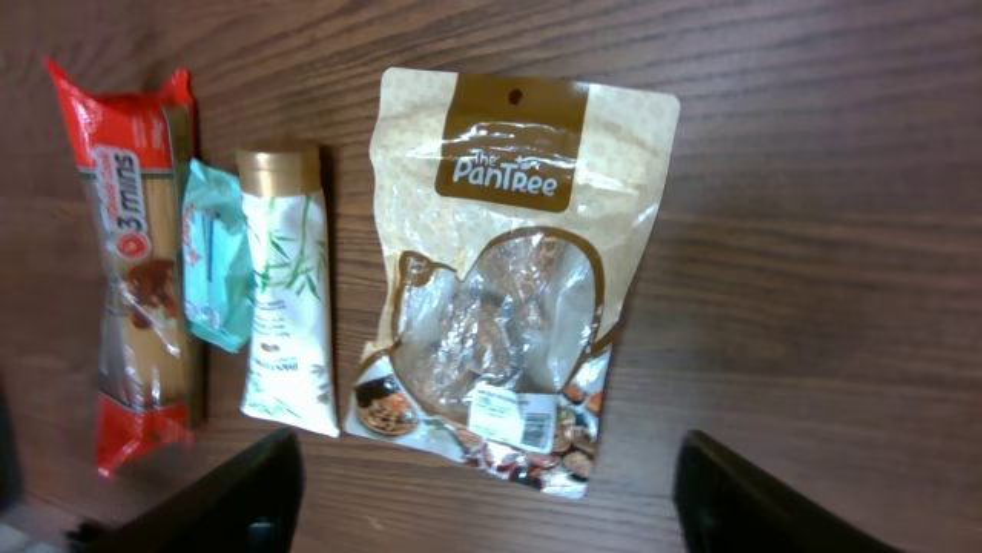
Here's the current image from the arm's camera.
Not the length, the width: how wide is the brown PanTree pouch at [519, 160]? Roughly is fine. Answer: 14 centimeters
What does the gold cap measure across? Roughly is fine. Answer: 5 centimeters
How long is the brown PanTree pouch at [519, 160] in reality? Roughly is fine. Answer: 22 centimeters
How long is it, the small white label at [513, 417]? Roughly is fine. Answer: 5 centimeters
